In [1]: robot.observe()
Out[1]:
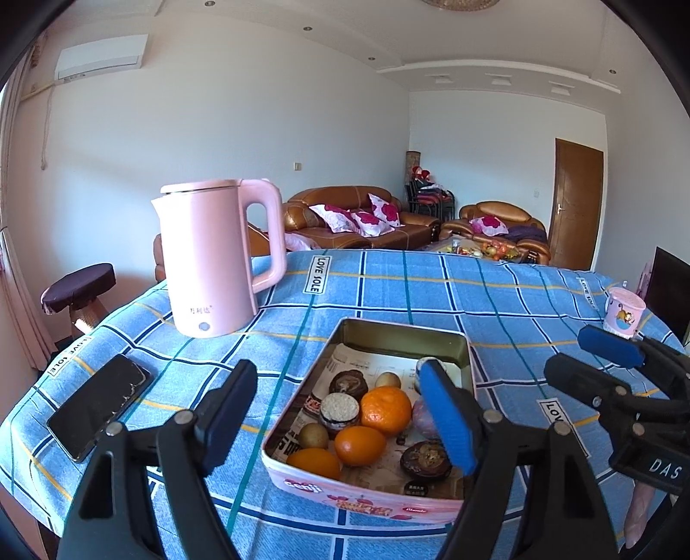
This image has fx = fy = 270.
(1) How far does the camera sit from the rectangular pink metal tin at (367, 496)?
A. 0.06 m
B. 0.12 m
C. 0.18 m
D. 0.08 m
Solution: B
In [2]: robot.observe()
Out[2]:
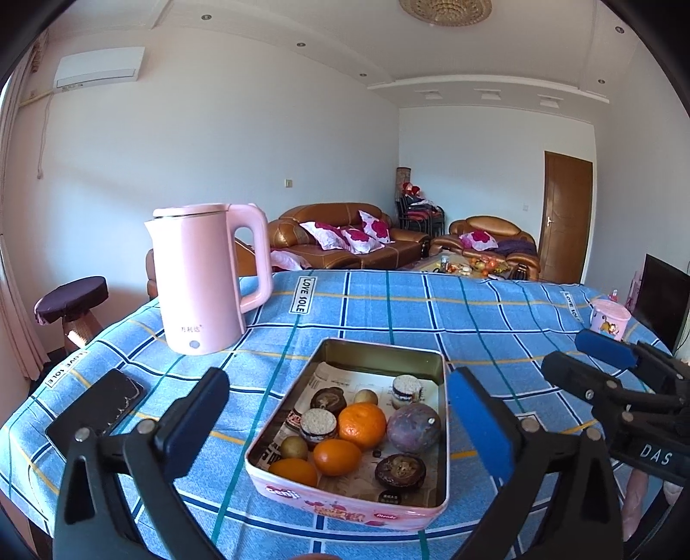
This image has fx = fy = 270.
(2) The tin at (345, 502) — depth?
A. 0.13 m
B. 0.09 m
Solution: A
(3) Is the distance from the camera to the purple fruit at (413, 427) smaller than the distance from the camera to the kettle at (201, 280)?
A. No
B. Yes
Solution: B
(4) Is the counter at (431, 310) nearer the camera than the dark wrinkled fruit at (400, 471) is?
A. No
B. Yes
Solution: A
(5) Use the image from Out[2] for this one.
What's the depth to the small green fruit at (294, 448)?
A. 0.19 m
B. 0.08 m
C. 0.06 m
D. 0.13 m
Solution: A
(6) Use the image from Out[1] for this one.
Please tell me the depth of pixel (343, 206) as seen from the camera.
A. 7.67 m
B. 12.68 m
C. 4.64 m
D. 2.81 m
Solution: D
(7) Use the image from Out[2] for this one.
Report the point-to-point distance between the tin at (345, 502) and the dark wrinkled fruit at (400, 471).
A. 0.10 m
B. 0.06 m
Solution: B
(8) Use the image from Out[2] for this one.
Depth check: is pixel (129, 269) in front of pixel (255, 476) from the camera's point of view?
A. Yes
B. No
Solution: B
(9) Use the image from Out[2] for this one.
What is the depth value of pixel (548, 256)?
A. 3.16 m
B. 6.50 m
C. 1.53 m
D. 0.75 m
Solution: A
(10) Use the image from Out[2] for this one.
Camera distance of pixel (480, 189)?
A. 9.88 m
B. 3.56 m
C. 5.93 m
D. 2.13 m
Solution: B
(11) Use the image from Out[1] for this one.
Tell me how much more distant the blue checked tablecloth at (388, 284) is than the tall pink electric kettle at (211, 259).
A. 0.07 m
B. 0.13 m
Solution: B
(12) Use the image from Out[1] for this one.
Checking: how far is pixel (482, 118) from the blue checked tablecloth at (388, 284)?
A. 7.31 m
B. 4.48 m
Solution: B
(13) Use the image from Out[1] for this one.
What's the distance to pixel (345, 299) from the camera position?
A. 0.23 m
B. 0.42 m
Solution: B
